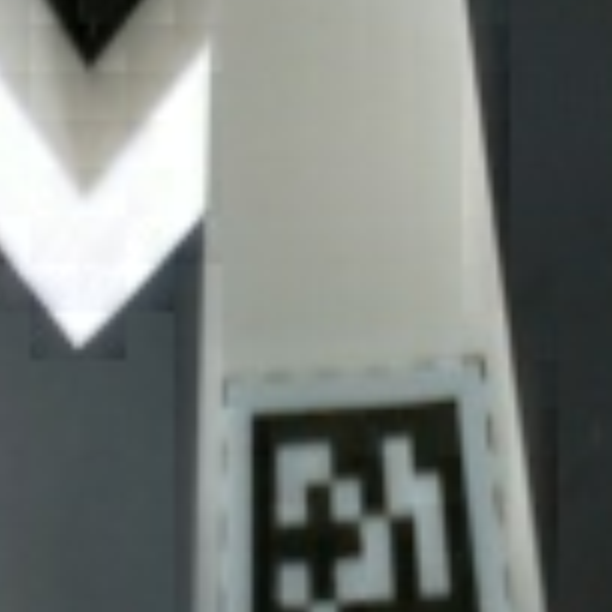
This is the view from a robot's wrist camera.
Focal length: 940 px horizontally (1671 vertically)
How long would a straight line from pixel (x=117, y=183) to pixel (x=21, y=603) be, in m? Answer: Best guess: 0.137 m.
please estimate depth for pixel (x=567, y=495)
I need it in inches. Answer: Its depth is about 13.3 in.
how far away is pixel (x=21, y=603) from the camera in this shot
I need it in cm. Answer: I'd say 32.6 cm.
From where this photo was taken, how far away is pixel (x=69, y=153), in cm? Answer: 22.3 cm, roughly.
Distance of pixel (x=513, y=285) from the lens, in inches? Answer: Pixel (x=513, y=285) sits about 11.6 in away.
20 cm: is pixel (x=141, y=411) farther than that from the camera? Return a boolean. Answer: true
